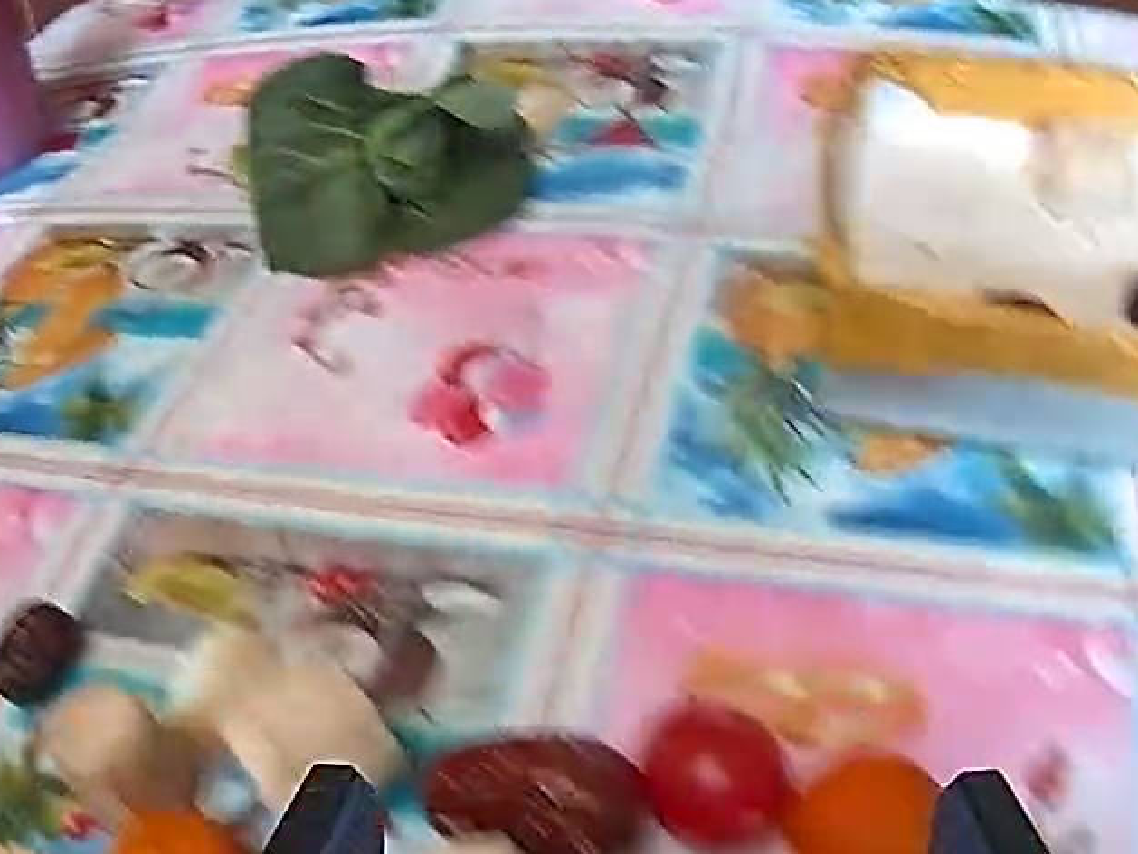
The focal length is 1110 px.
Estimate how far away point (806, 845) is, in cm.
20.3
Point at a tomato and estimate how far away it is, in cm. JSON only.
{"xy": [713, 762], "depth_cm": 20.8}
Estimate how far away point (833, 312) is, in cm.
28.0
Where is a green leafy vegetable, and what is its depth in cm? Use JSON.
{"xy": [360, 174], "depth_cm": 37.2}
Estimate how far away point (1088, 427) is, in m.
0.28
